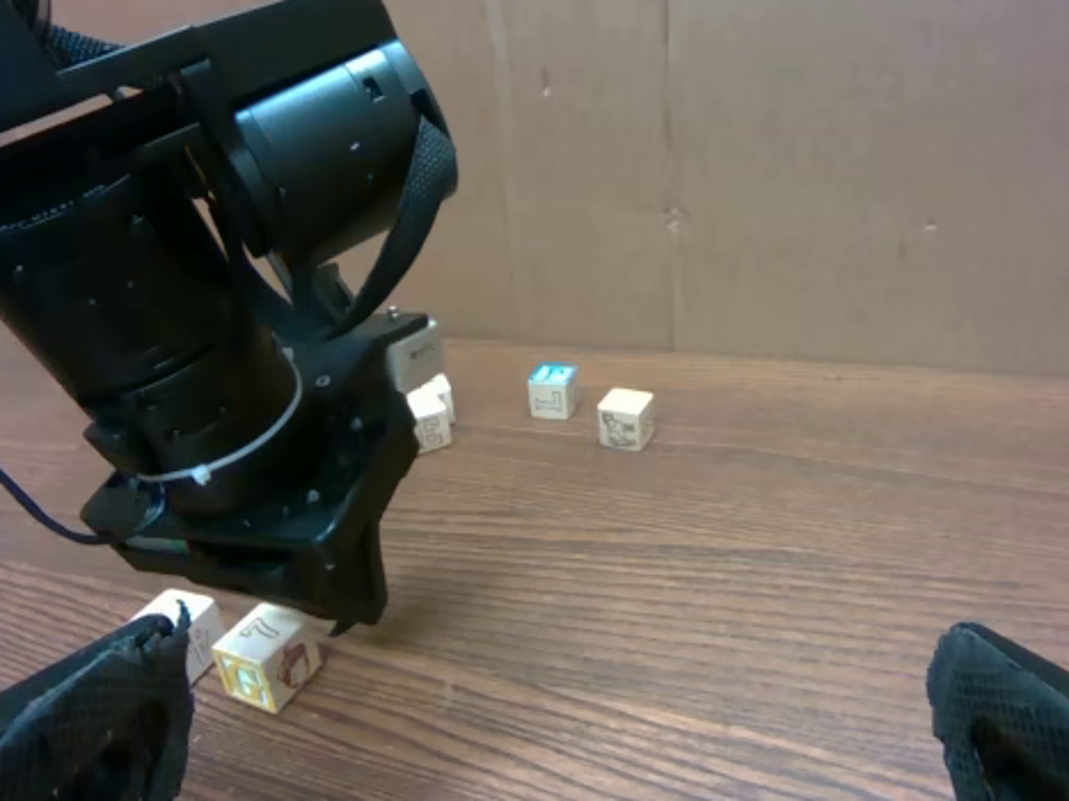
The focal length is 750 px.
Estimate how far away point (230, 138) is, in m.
0.187
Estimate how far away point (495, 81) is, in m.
0.606
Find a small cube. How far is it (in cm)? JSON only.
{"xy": [266, 653], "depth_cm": 31.5}
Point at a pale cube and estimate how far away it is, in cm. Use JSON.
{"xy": [204, 616], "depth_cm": 34.4}
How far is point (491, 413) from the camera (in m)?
0.567
